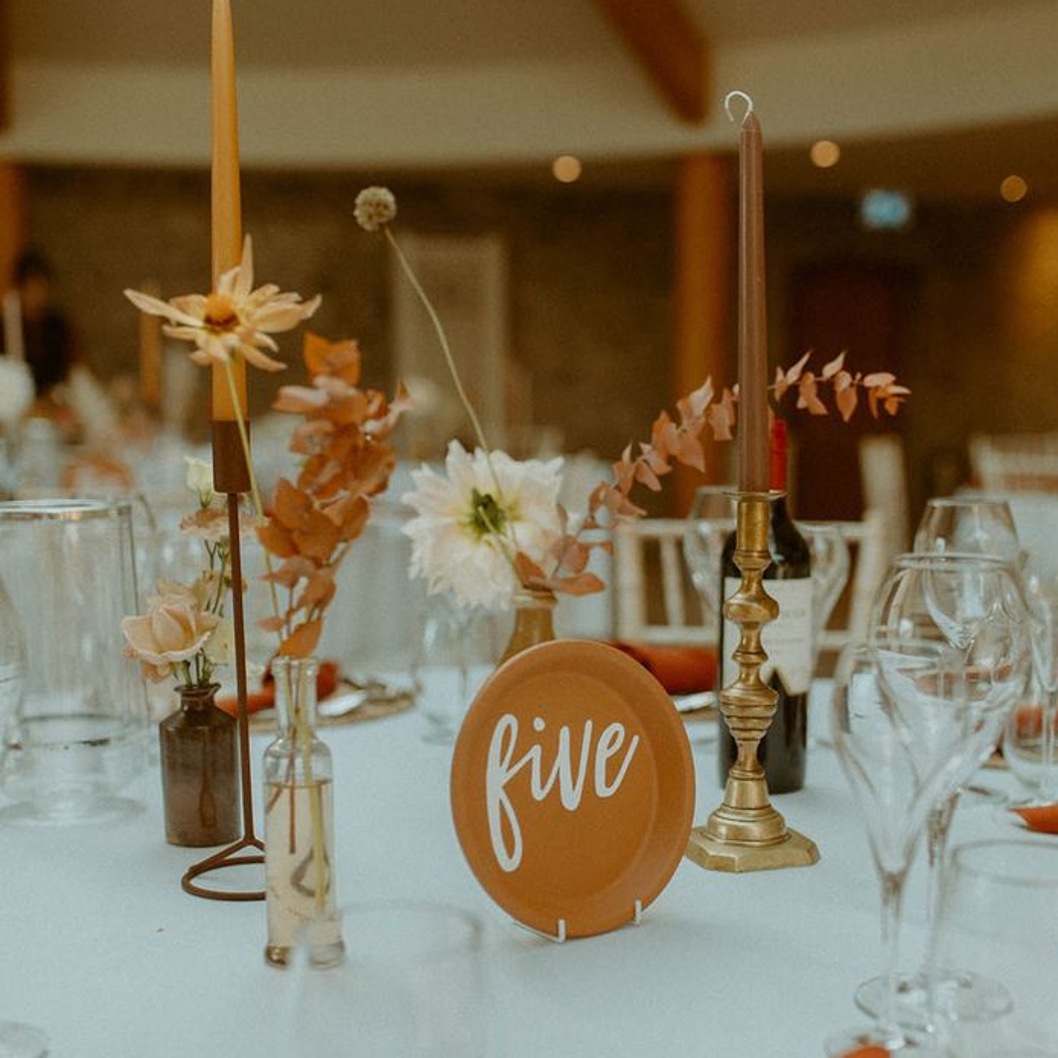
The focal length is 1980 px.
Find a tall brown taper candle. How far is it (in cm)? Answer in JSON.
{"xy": [751, 317], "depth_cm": 127.3}
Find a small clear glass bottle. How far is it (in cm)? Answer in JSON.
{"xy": [300, 825], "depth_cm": 113.4}
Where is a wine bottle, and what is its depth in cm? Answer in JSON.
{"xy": [777, 638], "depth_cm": 142.5}
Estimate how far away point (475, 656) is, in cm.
166.3
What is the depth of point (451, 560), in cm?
137.0
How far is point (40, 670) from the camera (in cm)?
149.4
